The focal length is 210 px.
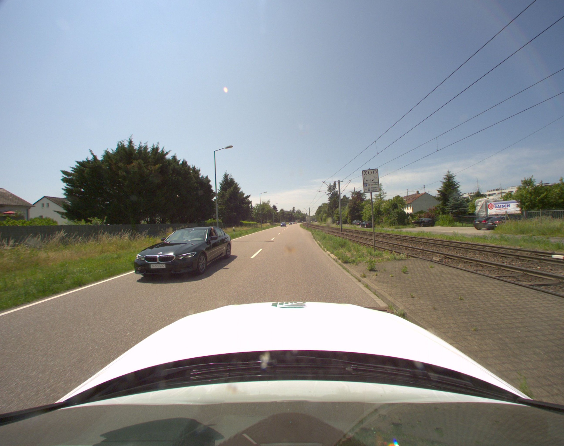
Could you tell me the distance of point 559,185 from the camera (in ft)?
74.2

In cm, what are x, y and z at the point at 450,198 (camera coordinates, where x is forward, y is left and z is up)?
(3570, -2791, 384)

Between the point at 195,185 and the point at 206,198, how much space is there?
269cm

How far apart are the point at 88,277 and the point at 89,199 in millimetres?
23452

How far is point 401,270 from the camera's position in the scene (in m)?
5.61

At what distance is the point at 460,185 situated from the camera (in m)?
35.9

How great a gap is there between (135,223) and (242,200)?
3763cm

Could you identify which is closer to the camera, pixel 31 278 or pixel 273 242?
pixel 31 278

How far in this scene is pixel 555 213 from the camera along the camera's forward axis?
18.0m

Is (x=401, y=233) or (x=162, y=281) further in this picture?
(x=401, y=233)

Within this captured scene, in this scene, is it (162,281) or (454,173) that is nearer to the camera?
(162,281)

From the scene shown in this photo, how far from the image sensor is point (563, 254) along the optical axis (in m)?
7.70

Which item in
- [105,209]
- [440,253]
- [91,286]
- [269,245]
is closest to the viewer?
[91,286]

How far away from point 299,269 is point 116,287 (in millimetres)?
5106

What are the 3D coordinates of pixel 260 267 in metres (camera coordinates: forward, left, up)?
(7.40, 0.90, -1.58)

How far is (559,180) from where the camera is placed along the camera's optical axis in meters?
22.5

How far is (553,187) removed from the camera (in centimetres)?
2196

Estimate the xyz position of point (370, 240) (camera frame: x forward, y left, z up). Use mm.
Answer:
(16597, -6685, -1467)

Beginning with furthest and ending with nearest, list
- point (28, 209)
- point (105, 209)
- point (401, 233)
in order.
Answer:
point (28, 209) → point (105, 209) → point (401, 233)

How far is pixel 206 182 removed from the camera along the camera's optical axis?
3554cm

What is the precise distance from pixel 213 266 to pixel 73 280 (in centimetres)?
358

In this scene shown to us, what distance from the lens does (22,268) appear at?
734cm

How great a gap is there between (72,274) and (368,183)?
1057 centimetres
